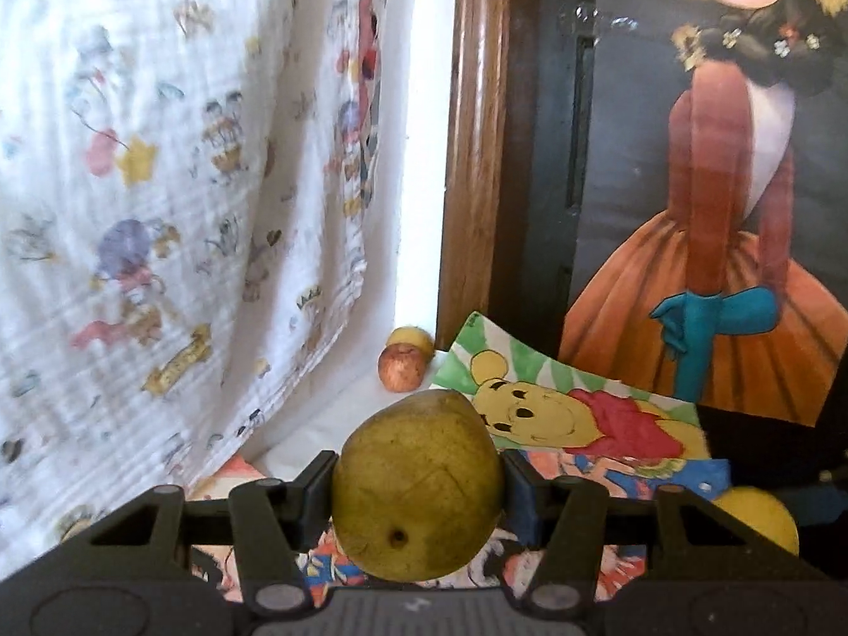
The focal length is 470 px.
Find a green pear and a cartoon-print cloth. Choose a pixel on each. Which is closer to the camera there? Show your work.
Green pear: pixel (419, 483), depth ≈ 11.9 cm
Cartoon-print cloth: pixel (145, 97), depth ≈ 23.0 cm
Depths: 11.9 < 23.0
Closer: green pear
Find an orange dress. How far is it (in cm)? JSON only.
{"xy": [697, 249], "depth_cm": 71.0}
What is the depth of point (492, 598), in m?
0.058
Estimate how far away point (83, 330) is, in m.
0.233
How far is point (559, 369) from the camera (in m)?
0.676
